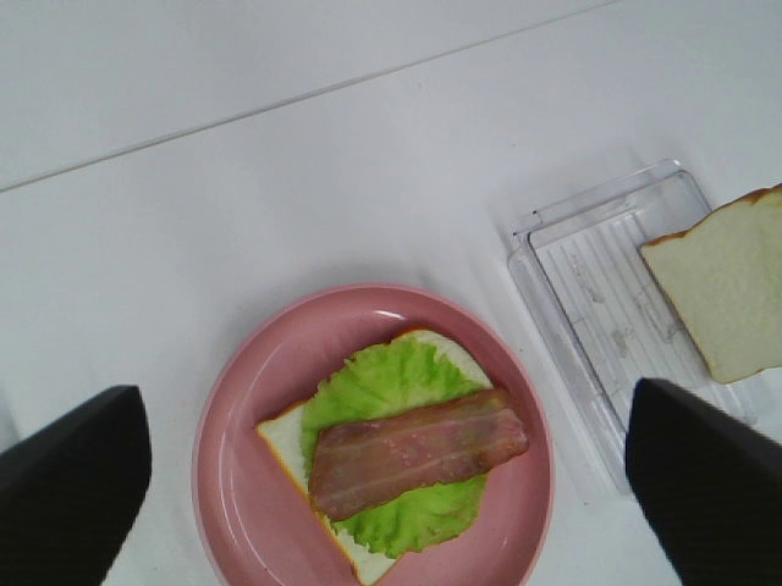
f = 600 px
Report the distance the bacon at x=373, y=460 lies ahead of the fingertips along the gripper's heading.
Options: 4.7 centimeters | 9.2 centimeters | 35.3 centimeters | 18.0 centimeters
18.0 centimeters
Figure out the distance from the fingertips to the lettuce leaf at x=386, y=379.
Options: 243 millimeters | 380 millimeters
243 millimeters
